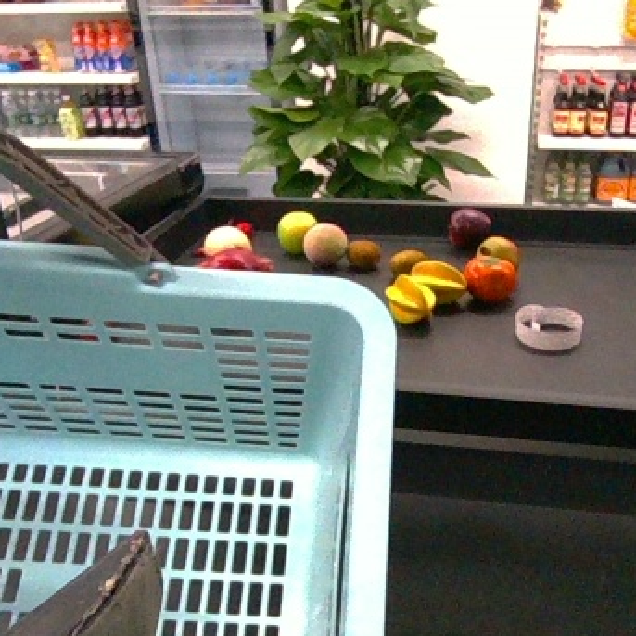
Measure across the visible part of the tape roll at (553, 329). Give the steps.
Actual size ≈ 9.4 cm
Opposite edges: (516, 325), (581, 333)
Size in pixels = sqrt((581 - 516)^2 + (333 - 325)^2) = 65 px
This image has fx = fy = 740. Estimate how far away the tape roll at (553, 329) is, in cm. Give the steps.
Distance = focal length * actual size / size in pixels = 740 * 9.4 / 65 = 107.0 cm
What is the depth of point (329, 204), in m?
1.519
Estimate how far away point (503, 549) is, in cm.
72.2
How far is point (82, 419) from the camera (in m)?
0.485
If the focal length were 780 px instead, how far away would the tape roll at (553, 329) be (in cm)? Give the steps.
Distance = focal length * actual size / size in pixels = 780 * 9.4 / 65 = 112.8 cm
